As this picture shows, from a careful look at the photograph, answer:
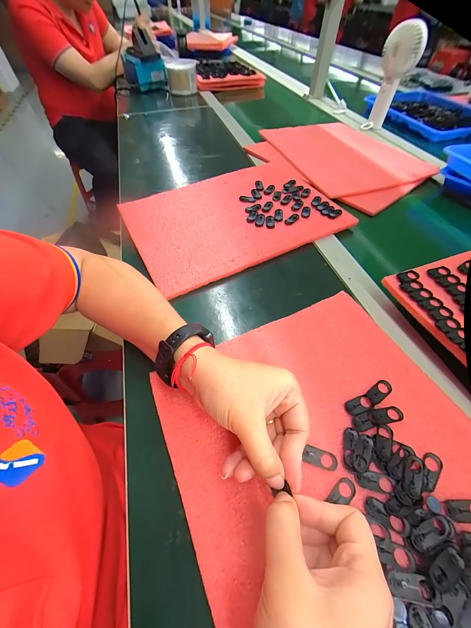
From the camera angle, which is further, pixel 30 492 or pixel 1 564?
pixel 30 492

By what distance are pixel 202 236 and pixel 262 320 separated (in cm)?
17.9

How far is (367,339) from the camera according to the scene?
289 mm

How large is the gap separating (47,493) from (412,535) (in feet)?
0.86

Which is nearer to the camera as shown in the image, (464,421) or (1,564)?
(1,564)

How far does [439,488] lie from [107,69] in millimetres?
1623

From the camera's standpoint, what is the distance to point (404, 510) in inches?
7.52

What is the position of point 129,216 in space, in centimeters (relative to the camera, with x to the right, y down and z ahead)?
(-18.8, -17.2, 44.2)

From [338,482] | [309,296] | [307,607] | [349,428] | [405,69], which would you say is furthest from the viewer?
[405,69]

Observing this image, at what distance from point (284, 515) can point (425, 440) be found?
0.16 metres

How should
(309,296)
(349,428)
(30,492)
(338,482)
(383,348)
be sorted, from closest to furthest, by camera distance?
(30,492) < (338,482) < (349,428) < (383,348) < (309,296)

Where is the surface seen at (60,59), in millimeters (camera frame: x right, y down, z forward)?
(-750, -1090, 1070)

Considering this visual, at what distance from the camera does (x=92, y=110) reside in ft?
3.67

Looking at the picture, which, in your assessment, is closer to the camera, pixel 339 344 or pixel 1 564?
pixel 1 564

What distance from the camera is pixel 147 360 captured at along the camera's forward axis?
0.897 feet

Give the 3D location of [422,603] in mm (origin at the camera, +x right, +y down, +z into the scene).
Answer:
(123, 191, 164)

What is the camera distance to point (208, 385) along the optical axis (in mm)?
192

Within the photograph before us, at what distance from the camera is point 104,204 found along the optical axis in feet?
4.31

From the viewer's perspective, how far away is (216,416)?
187mm

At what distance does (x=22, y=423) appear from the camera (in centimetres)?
17.2

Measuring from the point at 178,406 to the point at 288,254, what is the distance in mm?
275

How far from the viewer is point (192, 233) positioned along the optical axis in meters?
0.41

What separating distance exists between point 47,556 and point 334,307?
13.17 inches
